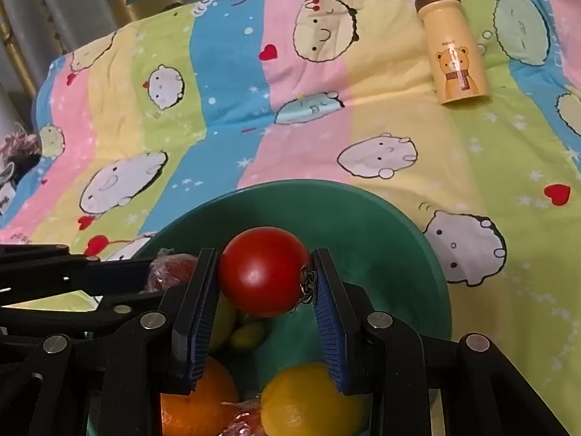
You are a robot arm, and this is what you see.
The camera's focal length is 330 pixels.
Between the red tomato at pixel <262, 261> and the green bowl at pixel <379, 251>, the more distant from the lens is the green bowl.
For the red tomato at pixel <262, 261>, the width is 3 centimeters.
